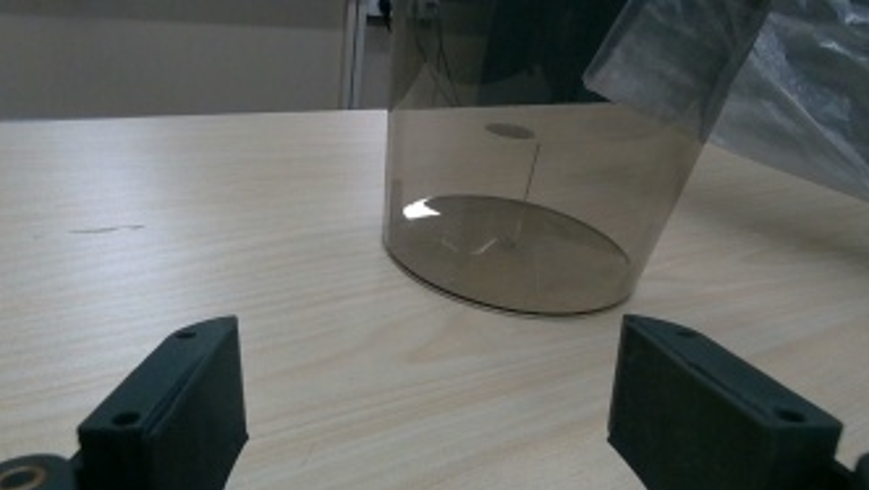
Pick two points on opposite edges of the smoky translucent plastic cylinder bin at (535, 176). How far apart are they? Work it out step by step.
Real size ≈ 13.5 cm
Edge pixels: (388, 157), (694, 157)
Size in pixels = 694 - 388 = 306 px
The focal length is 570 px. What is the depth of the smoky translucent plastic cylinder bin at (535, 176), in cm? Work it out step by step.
Depth = focal length × real size / size in pixels = 570 × 13.5 / 306 = 25.1 cm
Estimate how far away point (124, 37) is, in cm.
140.2
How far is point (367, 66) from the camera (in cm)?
173.4
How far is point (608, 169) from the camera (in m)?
0.228
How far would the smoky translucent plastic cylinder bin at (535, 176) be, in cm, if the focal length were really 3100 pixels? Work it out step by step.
Depth = focal length × real size / size in pixels = 3100 × 13.5 / 306 = 136.8 cm
